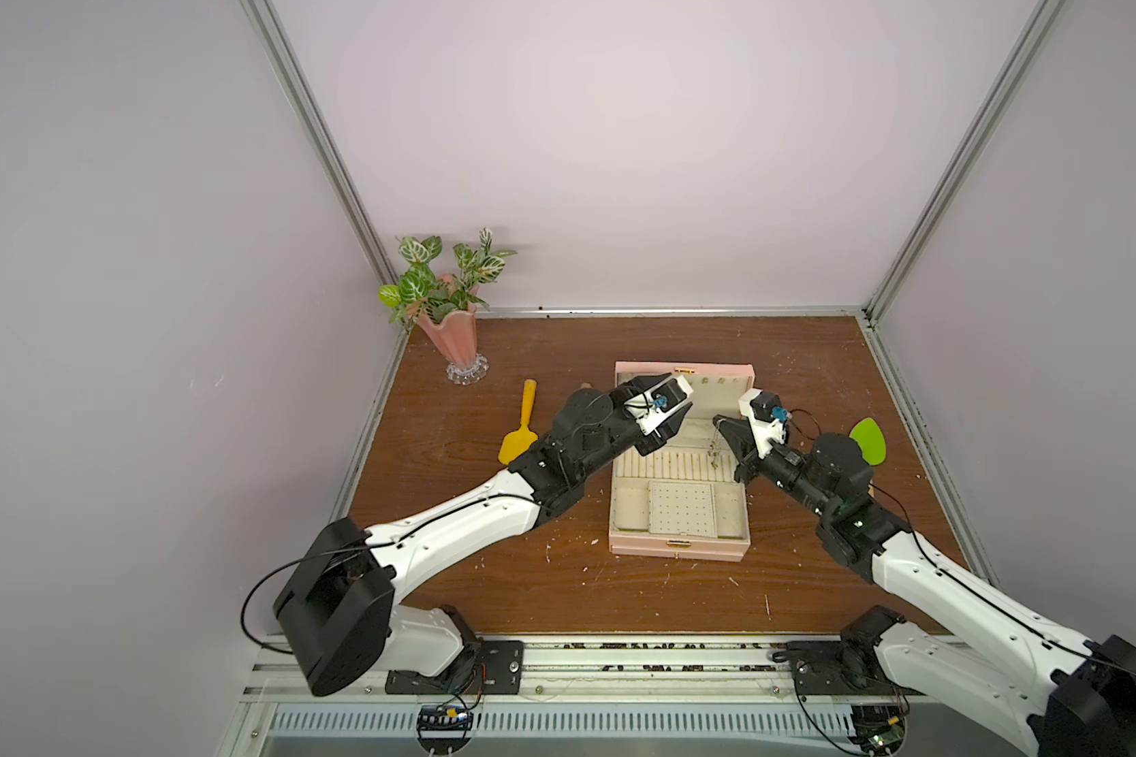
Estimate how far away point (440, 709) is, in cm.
72.9
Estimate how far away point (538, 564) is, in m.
0.857
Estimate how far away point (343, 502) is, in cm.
98.0
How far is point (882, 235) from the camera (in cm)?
109.7
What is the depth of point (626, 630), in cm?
78.9
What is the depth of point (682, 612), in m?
0.808
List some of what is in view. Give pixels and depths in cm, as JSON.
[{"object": "plant in pink vase", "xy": [434, 294], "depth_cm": 96.6}]
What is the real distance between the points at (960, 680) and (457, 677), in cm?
60.4
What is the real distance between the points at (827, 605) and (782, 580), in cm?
7.5
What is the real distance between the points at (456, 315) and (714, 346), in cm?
60.4
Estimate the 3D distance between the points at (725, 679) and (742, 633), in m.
0.072
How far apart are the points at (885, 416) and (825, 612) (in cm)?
44.6
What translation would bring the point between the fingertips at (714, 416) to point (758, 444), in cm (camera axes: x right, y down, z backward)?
4.0, 2.7, 9.2
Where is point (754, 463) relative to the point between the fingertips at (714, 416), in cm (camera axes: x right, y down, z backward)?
3.7, 5.4, 8.6
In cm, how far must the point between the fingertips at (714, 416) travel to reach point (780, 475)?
13.6
